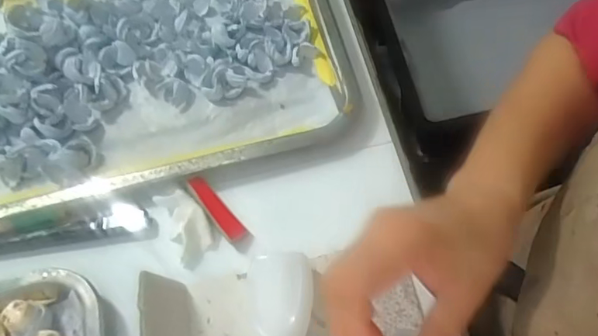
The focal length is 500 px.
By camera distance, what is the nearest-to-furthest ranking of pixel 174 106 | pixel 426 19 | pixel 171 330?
pixel 171 330 < pixel 174 106 < pixel 426 19

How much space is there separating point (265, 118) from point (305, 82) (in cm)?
4.8

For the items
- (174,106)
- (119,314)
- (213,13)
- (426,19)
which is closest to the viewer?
(119,314)

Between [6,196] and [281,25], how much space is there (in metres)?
0.259

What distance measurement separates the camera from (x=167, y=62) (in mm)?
453

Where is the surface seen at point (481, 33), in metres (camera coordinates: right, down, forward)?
(0.306, -0.225, 0.818)

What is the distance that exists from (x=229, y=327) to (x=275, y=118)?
0.579 ft

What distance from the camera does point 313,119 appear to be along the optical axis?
421 mm

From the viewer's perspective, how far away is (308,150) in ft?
1.307

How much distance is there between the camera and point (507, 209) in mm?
266

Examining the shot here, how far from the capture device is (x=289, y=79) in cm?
44.4

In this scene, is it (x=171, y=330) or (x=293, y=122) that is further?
(x=293, y=122)

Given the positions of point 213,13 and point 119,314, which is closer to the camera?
point 119,314

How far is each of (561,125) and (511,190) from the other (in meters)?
0.090

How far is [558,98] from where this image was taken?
332mm

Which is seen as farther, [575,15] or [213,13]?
[213,13]

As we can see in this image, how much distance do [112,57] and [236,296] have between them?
0.237 metres

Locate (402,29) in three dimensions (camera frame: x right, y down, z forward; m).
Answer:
(0.164, -0.217, 0.783)

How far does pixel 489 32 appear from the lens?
82.2cm

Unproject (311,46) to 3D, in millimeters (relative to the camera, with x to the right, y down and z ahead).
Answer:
(12, -105, 442)

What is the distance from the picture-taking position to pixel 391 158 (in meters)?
0.402

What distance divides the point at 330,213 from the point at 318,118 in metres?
0.080

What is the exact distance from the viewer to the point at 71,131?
427mm
